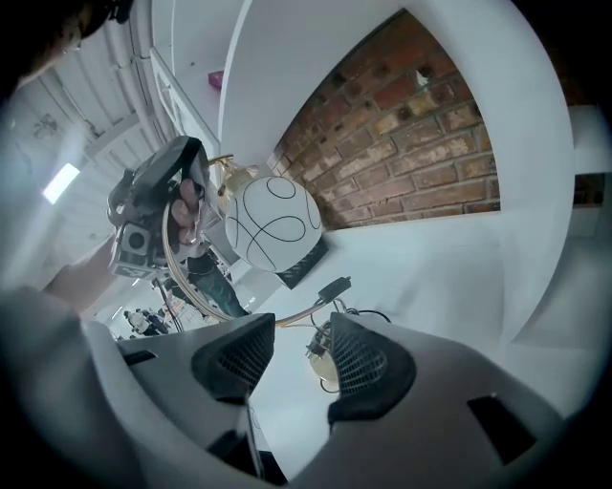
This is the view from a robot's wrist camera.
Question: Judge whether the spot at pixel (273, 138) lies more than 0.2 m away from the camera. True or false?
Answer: true

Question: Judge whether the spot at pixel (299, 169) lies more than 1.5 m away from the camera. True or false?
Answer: false

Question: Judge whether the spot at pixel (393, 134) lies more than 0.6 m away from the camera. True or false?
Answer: false

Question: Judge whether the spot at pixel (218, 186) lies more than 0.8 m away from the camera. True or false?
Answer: false

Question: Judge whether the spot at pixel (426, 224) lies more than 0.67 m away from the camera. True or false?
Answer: false

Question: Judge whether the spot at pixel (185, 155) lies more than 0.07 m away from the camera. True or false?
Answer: true

